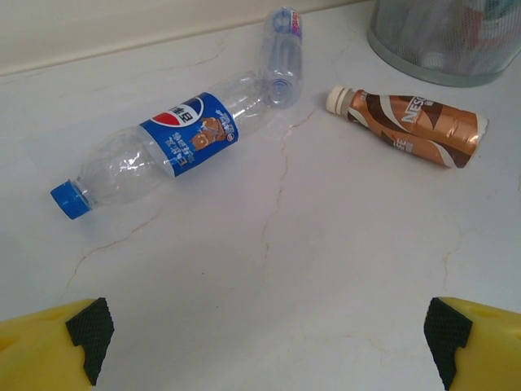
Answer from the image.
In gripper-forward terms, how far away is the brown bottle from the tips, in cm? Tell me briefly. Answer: Roughly 25.7 cm ahead of the tips.
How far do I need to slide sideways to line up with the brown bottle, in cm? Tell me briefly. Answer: 15.0 cm right, more or less.
